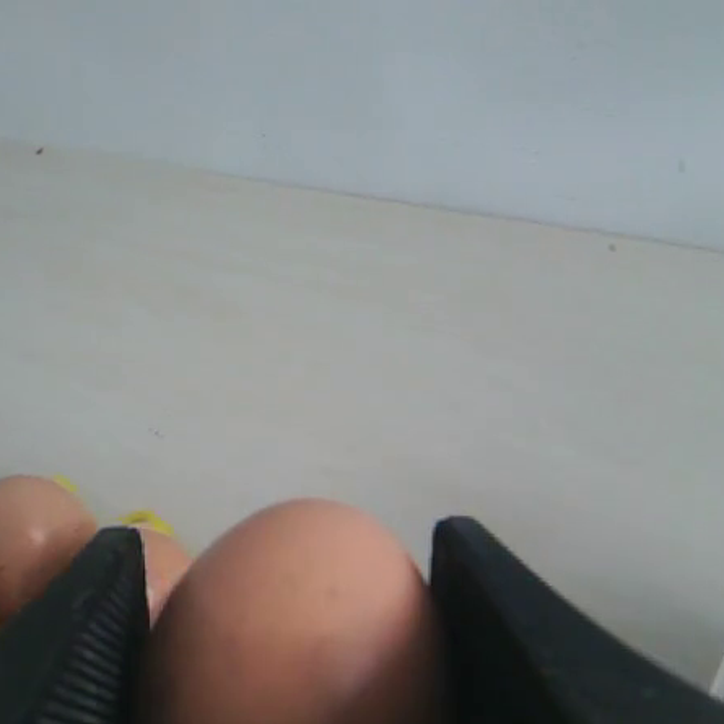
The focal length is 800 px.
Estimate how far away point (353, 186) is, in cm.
50.9
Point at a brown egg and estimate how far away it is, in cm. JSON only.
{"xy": [295, 659], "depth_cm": 8.9}
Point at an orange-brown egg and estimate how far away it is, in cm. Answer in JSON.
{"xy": [168, 560], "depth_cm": 22.6}
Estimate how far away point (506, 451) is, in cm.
32.5
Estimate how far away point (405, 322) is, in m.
0.401
